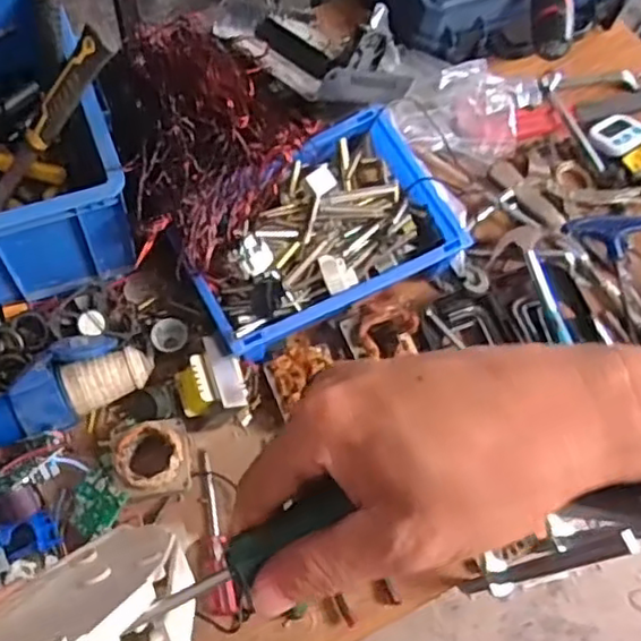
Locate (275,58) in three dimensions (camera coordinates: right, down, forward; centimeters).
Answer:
(-5.8, -33.1, 92.9)

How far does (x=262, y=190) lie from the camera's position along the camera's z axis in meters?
0.862

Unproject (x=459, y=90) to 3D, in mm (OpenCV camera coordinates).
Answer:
(189, -318, 1038)

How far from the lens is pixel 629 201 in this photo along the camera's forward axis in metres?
1.029

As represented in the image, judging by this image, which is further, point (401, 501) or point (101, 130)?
point (101, 130)

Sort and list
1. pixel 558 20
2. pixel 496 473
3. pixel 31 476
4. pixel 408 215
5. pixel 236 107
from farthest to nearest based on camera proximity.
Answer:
1. pixel 558 20
2. pixel 408 215
3. pixel 236 107
4. pixel 31 476
5. pixel 496 473

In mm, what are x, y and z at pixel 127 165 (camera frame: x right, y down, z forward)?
(-202, -161, 750)

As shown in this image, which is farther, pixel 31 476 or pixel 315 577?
pixel 31 476

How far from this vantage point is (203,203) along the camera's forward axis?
0.806 m

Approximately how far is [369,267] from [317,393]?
0.646 m

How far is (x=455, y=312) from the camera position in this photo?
93.3 centimetres

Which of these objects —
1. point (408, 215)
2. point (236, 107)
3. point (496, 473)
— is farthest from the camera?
point (408, 215)

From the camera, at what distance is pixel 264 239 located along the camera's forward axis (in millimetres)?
843

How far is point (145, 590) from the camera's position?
0.822ft

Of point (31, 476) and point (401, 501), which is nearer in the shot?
point (401, 501)

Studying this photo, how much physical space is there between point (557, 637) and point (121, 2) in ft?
4.547

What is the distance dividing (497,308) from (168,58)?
0.491 m

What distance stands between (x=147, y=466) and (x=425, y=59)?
0.681 m

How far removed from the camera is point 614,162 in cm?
103.2

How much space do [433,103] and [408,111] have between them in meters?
0.059

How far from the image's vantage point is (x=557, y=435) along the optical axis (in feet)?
0.700

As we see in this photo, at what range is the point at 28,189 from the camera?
893mm

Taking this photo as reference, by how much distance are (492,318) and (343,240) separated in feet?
0.701
